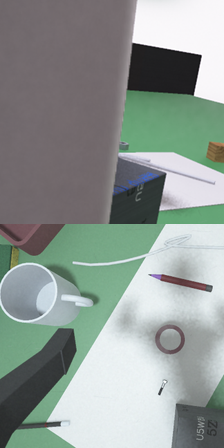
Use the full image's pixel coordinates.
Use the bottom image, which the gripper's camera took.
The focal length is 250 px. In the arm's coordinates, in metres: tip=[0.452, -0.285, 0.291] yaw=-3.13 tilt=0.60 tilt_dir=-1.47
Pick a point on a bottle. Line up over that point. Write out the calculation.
Bottle: pixel (169, 339)
Where the gripper would land if lowered vertically: (165, 340)
Offset right in the image ≈ 0.006 m
Offset up in the image ≈ 0.001 m
Image right, in the arm's axes = (cos(yaw), sin(yaw)) = (cos(-3.13), sin(-3.13)) = (-1.000, -0.012)
Image up, in the arm's axes = (-sin(yaw), cos(yaw)) = (0.012, -1.000)
Move = offset right · image right + offset up · image up = 0.006 · (-1.000, -0.012) + 0.001 · (0.012, -1.000) = (-0.006, -0.001) m
Target = tip + move = (0.452, -0.285) + (-0.006, -0.001) = (0.446, -0.286) m
Distance to move = √((-0.006)² + (-0.001)²) = 0.006 m
Lined up to begin with (within 0.02 m)? 0.006 < 0.02, so yes
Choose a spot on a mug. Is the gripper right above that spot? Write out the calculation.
Mug: pixel (37, 295)
Where the gripper would land if lowered vertically: (165, 340)
Offset right in the image ≈ -0.238 m
Offset up in the image ≈ 0.075 m
Image right, in the arm's axes = (cos(yaw), sin(yaw)) = (cos(-3.13), sin(-3.13)) = (-1.000, -0.012)
Image up, in the arm's axes = (-sin(yaw), cos(yaw)) = (0.012, -1.000)
Move = offset right · image right + offset up · image up = -0.238 · (-1.000, -0.012) + 0.075 · (0.012, -1.000) = (0.239, -0.072) m
Target = tip + move = (0.452, -0.285) + (0.239, -0.072) = (0.691, -0.357) m
Distance to move = √(0.239² + (-0.072)²) = 0.250 m
Lined up (within 0.02 m)? 0.250 ≥ 0.02, so no
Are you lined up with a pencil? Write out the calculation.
Pencil: pixel (44, 425)
Where the gripper would land if lowered vertically: (165, 340)
Offset right in the image ≈ -0.207 m
Offset up in the image ≈ -0.152 m
Image right, in the arm's axes = (cos(yaw), sin(yaw)) = (cos(-3.13), sin(-3.13)) = (-1.000, -0.012)
Image up, in the arm's axes = (-sin(yaw), cos(yaw)) = (0.012, -1.000)
Move = offset right · image right + offset up · image up = -0.207 · (-1.000, -0.012) + (-0.152) · (0.012, -1.000) = (0.205, 0.154) m
Target = tip + move = (0.452, -0.285) + (0.205, 0.154) = (0.657, -0.131) m
Distance to move = √(0.205² + 0.154²) = 0.256 m
Lined up (within 0.02 m)? 0.256 ≥ 0.02, so no
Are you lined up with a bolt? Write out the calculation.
Bolt: pixel (162, 386)
Where the gripper would land if lowered vertically: (165, 340)
Offset right in the image ≈ -0.004 m
Offset up in the image ≈ -0.081 m
Image right, in the arm's axes = (cos(yaw), sin(yaw)) = (cos(-3.13), sin(-3.13)) = (-1.000, -0.012)
Image up, in the arm's axes = (-sin(yaw), cos(yaw)) = (0.012, -1.000)
Move = offset right · image right + offset up · image up = -0.004 · (-1.000, -0.012) + (-0.081) · (0.012, -1.000) = (0.003, 0.081) m
Target = tip + move = (0.452, -0.285) + (0.003, 0.081) = (0.455, -0.204) m
Distance to move = √(0.003² + 0.081²) = 0.081 m
Lined up (within 0.02 m)? 0.081 ≥ 0.02, so no
